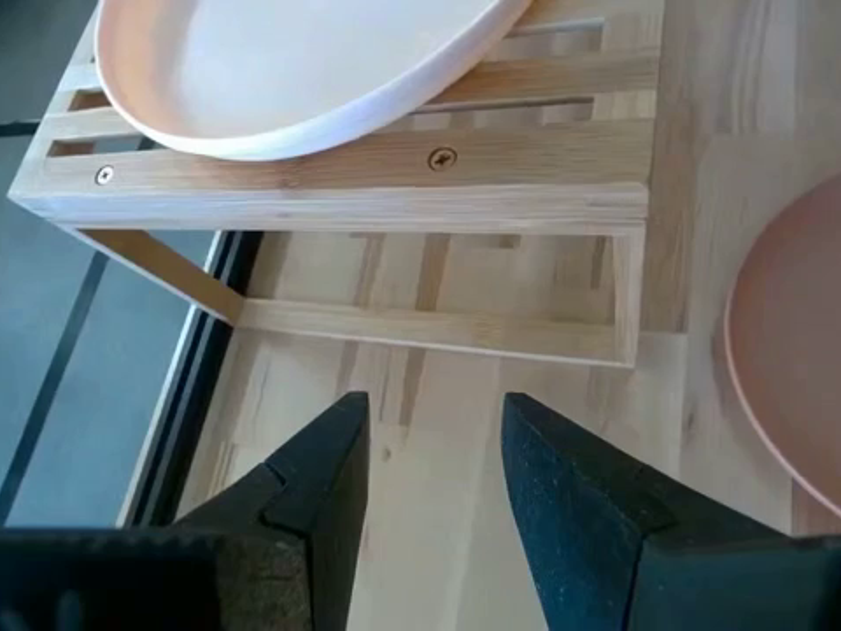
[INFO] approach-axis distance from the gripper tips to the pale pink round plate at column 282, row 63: 128 mm
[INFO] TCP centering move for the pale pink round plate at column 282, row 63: left by 50 mm / up by 73 mm
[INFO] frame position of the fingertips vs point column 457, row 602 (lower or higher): higher
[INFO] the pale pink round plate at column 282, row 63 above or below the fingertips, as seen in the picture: above
